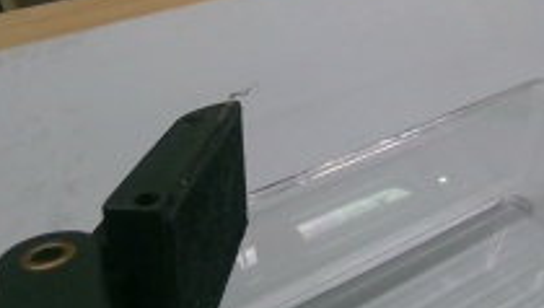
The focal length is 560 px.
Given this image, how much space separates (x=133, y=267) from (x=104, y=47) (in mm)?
368

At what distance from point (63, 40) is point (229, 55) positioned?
12.4 cm

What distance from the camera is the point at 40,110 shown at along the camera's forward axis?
36.8 cm

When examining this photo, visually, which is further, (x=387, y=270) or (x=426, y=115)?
(x=426, y=115)

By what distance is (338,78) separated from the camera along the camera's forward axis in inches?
14.63

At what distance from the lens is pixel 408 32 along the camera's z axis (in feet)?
1.33

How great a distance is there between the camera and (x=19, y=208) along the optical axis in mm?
311

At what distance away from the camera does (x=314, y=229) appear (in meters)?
0.28

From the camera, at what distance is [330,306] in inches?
9.84

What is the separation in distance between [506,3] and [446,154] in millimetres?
213

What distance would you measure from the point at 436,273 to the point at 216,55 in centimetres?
22.2

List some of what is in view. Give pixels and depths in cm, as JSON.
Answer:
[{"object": "tray", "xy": [452, 275], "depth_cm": 25.4}]

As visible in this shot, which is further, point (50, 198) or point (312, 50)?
point (312, 50)

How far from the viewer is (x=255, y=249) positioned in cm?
27.7

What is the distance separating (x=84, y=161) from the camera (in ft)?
1.09

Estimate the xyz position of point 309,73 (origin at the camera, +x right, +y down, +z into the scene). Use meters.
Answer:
(0.026, -0.054, 0.377)

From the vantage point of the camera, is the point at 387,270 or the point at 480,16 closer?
the point at 387,270

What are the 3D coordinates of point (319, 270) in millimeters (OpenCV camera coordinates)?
(23, 53, 264)
